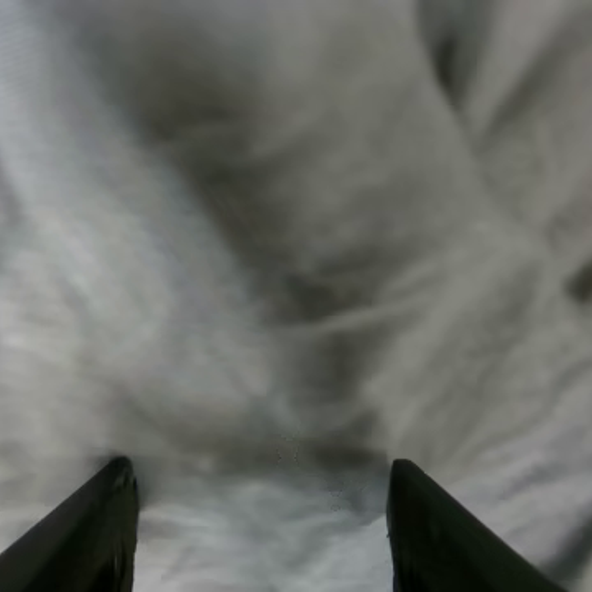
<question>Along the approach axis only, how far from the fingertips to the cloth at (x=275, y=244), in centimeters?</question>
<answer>1.2 centimeters</answer>
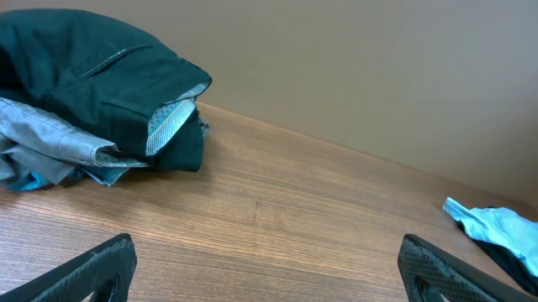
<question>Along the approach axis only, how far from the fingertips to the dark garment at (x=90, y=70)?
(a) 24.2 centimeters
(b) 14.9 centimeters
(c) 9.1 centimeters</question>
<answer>a</answer>
